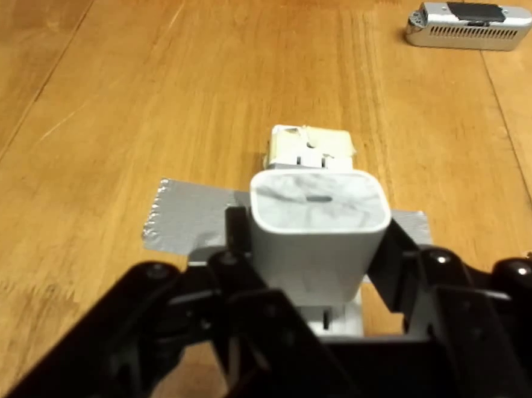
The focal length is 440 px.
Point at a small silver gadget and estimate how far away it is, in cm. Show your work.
Position in the image: (476, 26)
Edge pixels: (407, 22), (530, 29)
Size in pixels = sqrt((530 - 407)^2 + (29 - 22)^2) = 123 px
Physical size ≈ 8.8 cm
Depth = focal length * physical size / size in pixels = 440 * 8.8 / 123 = 31.5 cm
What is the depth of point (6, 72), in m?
0.306
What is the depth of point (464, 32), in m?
0.328
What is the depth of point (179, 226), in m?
0.236
